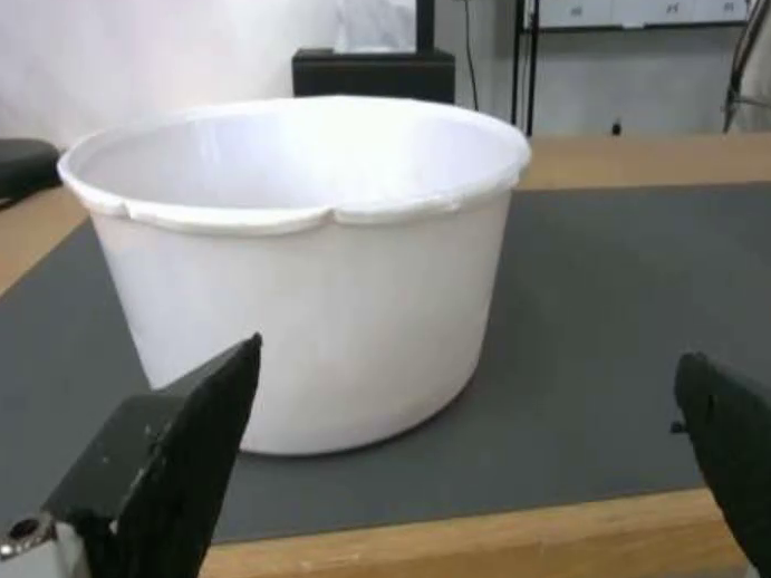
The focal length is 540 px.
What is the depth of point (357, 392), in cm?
23.4
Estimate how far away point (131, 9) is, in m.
0.70
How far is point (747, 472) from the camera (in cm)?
10.3
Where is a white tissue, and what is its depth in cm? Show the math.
Location: (375, 3)
Edges: (336, 9), (415, 9)
Size in pixels = 415 - 336 = 79 px
Physical size ≈ 9.9 cm
Depth = focal length × physical size / size in pixels = 540 × 9.9 / 79 = 67.7 cm
